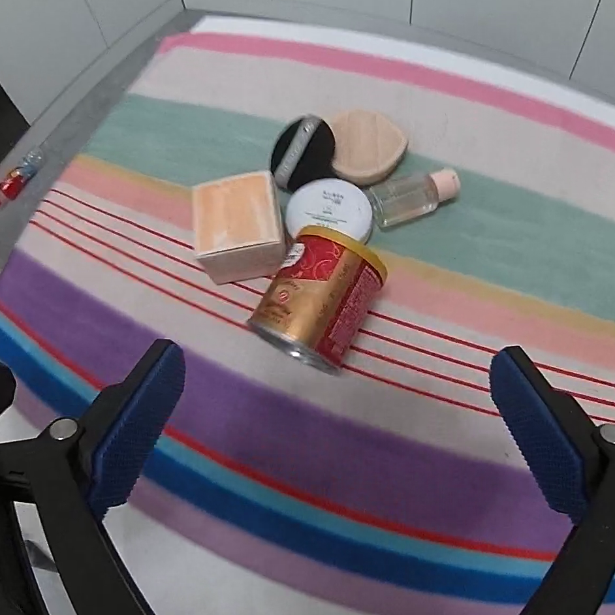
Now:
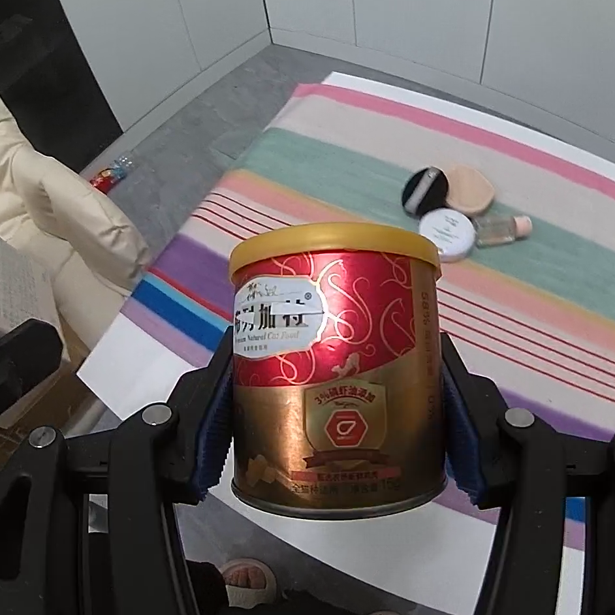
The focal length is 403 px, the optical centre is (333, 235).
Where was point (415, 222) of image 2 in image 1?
[285, 201]
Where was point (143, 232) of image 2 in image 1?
hidden
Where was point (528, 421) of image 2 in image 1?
on the gripper
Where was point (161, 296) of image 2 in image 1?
out of view
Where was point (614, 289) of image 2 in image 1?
[596, 270]
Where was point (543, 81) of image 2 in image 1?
[481, 17]
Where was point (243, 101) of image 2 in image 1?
hidden
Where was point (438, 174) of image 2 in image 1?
[318, 125]
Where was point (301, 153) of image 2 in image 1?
[152, 122]
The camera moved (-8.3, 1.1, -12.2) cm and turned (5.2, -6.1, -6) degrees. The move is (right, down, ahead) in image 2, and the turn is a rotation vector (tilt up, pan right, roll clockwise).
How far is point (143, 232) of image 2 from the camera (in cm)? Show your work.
In image 1: hidden, so can't triangulate
Depth by eye ≈ 103.2 cm
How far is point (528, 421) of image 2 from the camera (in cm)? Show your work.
In image 1: it moves with the camera, so can't triangulate
Depth by eye ≈ 7.1 cm
